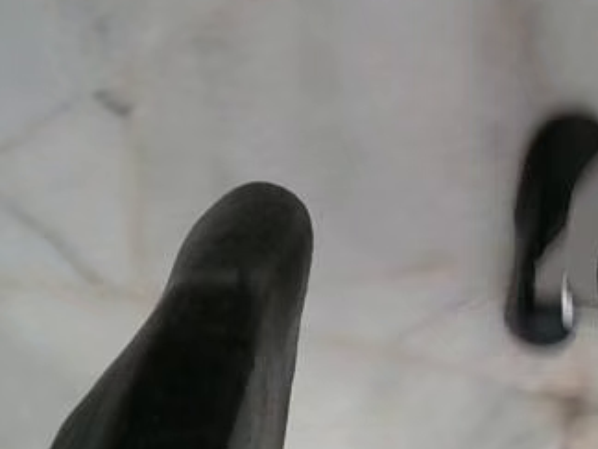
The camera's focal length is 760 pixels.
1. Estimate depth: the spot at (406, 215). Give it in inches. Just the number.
24.6
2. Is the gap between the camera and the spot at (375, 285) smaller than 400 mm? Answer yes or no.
No.
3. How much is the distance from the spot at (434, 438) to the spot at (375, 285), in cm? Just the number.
14.1
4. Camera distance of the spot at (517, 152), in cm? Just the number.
60.3
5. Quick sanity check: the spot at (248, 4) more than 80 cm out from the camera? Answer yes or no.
No.
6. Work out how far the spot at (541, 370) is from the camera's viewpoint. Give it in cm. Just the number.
61.4
